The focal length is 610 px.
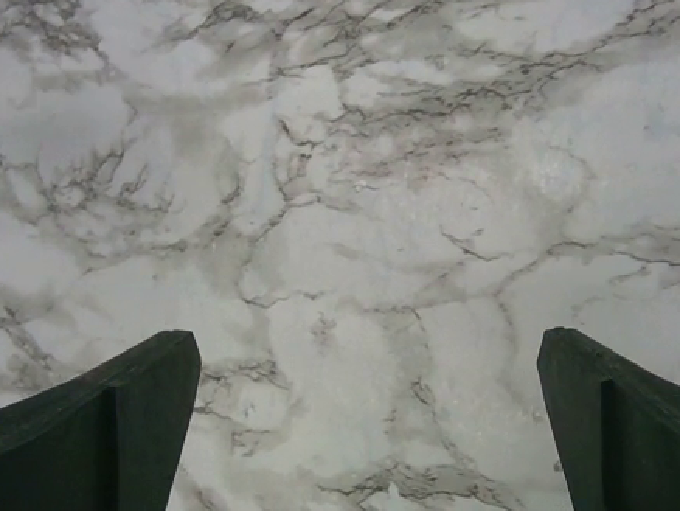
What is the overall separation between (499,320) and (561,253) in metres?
0.039

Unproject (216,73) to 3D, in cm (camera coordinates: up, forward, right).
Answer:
(10.3, 35.5, -7.0)

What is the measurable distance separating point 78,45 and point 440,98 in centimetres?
27.8

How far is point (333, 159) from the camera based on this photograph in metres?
0.309

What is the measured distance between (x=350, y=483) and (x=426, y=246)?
12.4cm

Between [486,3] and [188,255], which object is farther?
[188,255]

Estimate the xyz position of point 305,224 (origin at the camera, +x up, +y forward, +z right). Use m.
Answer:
(0.016, 0.318, -0.018)

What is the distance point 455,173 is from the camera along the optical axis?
0.271 metres

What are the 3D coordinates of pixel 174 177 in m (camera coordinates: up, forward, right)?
(0.046, 0.373, -0.098)

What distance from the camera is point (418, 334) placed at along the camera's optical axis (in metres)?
0.280

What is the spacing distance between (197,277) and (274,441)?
10.4cm

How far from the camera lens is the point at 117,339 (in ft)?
1.317

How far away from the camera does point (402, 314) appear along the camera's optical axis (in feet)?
0.936

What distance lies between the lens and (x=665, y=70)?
223 millimetres

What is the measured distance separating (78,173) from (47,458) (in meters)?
0.372

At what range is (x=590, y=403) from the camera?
11.0 centimetres

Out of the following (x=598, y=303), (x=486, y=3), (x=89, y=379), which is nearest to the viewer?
(x=89, y=379)

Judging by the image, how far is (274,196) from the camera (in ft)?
1.082

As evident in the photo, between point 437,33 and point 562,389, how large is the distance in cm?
19.8

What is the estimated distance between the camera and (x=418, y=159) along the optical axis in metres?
0.282

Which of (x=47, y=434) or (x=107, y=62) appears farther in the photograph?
(x=107, y=62)

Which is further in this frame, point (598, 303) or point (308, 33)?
point (308, 33)

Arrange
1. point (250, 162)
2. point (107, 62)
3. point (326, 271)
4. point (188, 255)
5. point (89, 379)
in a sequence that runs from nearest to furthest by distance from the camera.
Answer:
point (89, 379) < point (326, 271) < point (250, 162) < point (188, 255) < point (107, 62)
